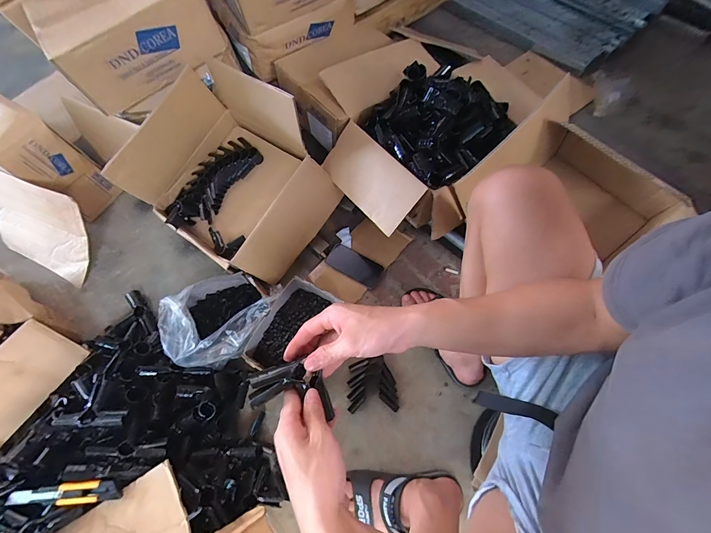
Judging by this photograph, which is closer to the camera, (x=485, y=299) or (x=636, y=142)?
(x=485, y=299)

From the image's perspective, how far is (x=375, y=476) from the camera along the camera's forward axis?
0.651m

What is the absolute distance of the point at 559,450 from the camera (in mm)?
374

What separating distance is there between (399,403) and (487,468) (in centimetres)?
21.5

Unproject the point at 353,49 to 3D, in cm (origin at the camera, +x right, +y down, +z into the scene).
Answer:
(-0.6, -67.4, 101.8)

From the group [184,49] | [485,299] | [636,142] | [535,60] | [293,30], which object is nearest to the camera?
[485,299]

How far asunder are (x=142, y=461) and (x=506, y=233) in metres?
0.732

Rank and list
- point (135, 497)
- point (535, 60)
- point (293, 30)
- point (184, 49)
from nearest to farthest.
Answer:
point (135, 497)
point (184, 49)
point (293, 30)
point (535, 60)

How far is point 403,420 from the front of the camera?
2.354 feet

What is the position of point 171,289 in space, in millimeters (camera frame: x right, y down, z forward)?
(-477, 60, 852)

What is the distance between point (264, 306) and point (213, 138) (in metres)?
0.491

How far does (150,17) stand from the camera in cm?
67.1

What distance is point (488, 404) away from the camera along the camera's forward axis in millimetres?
527

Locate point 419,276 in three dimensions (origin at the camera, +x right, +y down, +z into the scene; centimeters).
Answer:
(16.4, 2.5, 84.8)

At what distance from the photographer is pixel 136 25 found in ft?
2.175

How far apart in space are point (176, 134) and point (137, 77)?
128 millimetres

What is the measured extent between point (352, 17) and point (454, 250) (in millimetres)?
770

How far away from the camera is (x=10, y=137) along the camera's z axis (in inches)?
28.75

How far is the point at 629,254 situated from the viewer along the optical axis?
1.079ft

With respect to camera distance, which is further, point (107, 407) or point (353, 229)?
point (353, 229)

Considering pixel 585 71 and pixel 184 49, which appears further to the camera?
pixel 585 71

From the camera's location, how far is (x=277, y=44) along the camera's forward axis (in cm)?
87.2

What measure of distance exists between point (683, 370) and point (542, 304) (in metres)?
0.134
